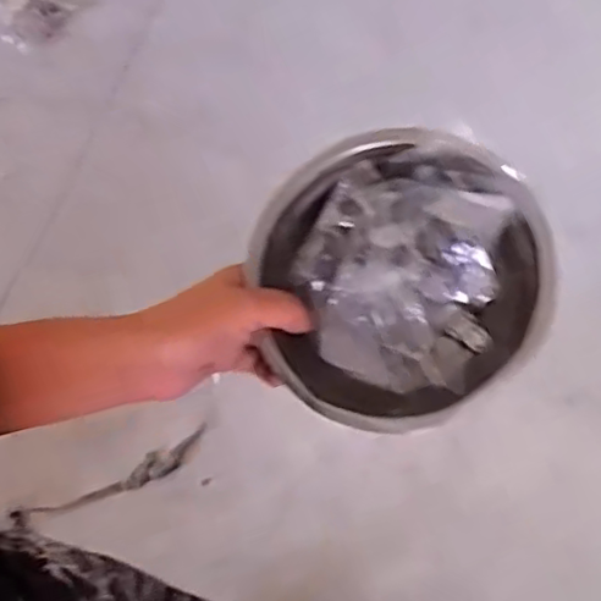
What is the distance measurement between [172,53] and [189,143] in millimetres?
233

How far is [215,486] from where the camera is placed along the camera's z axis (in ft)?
4.86

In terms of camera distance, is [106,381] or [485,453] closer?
[106,381]

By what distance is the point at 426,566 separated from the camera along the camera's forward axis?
1.37 metres

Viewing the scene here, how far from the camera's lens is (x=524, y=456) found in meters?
1.39

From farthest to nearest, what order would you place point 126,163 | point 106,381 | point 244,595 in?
point 126,163 > point 244,595 > point 106,381

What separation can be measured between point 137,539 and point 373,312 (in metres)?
1.09

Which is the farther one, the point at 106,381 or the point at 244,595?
the point at 244,595

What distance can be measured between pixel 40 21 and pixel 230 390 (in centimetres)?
106.0

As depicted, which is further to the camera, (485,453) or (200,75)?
(200,75)

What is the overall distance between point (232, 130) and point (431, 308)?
4.864 ft

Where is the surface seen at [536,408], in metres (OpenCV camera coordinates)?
(0.441, 0.202, 1.410)

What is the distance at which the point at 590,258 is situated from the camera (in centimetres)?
154.1

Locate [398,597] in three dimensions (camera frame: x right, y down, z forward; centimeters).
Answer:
(17.4, 52.2, 136.3)

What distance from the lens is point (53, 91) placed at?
74.73 inches

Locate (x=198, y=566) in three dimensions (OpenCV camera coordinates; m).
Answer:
(-0.174, 0.463, 1.394)

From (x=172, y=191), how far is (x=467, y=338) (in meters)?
1.46

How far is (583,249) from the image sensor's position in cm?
155.4

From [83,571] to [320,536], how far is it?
808 mm

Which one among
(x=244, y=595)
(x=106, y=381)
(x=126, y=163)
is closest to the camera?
(x=106, y=381)

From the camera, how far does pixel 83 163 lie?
1.88m

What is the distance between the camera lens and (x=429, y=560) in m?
1.37

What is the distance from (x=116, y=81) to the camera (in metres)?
1.93
